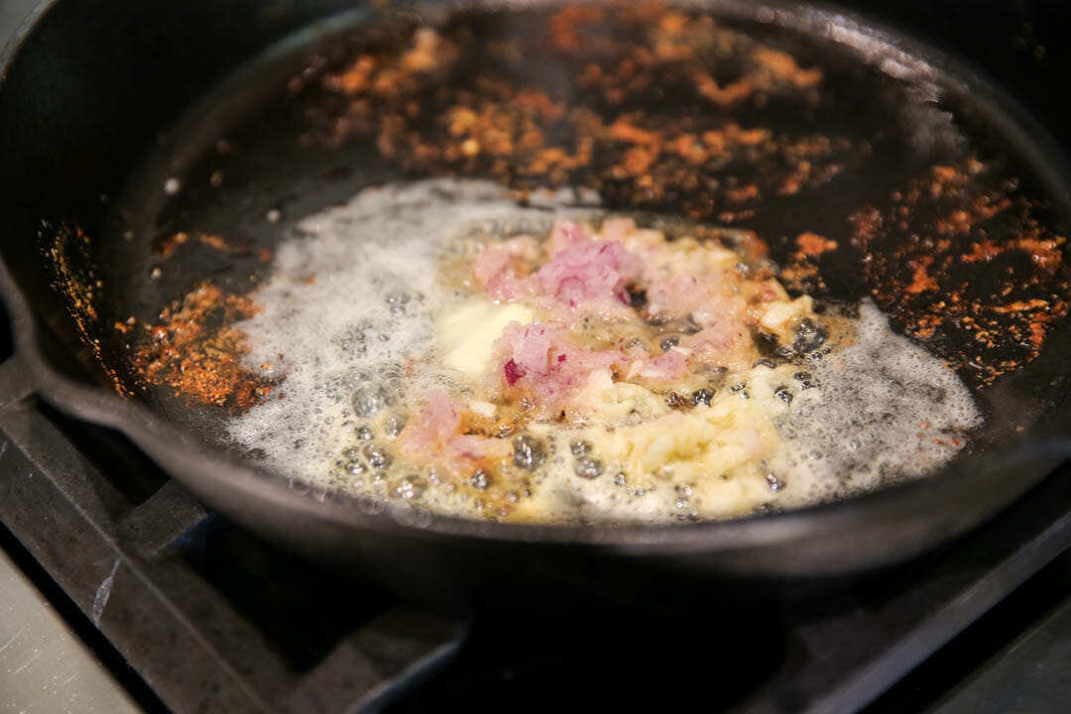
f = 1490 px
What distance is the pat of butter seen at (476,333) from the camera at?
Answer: Approximately 32.5 cm.
